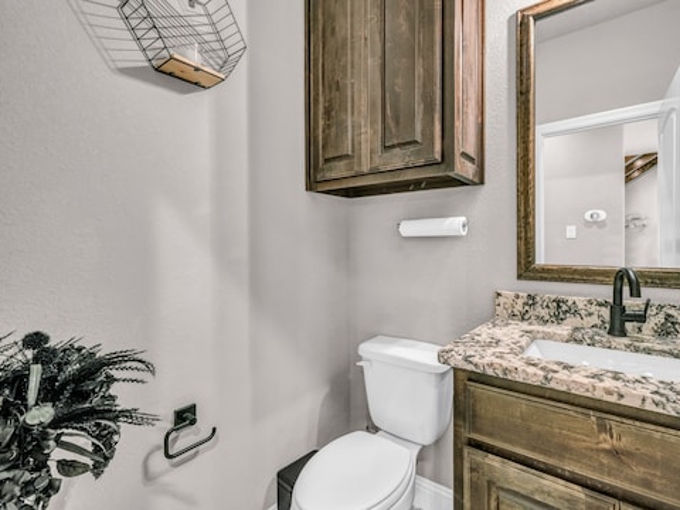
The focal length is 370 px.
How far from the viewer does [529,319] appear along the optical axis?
4.22 ft

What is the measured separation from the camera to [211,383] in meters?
1.32

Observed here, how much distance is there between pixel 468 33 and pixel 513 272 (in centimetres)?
89

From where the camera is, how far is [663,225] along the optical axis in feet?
3.58

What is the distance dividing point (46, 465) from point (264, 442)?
867 mm

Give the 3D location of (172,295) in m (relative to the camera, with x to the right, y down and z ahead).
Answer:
(-0.53, 0.13, 1.21)

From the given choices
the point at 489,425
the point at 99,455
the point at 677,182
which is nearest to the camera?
the point at 99,455

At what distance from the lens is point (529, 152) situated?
1.29 m

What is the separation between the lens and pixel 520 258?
1322 mm

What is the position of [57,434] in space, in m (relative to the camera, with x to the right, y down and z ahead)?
(-0.53, 0.34, 0.73)

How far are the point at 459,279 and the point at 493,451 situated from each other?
72 cm

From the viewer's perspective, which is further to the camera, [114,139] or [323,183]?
[323,183]

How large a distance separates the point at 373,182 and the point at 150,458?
3.85 feet

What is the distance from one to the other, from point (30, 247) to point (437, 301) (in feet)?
4.42

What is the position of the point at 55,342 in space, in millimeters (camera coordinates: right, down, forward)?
(-730, 225, 997)

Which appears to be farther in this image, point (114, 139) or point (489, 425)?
point (114, 139)

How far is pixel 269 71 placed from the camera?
148 centimetres

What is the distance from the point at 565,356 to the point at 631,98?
87 centimetres

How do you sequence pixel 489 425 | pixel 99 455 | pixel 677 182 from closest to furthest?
pixel 99 455, pixel 489 425, pixel 677 182

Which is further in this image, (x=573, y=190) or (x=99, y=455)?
(x=573, y=190)

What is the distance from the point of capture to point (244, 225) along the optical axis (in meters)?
1.41

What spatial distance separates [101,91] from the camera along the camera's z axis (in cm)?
106

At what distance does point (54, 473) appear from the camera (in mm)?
998
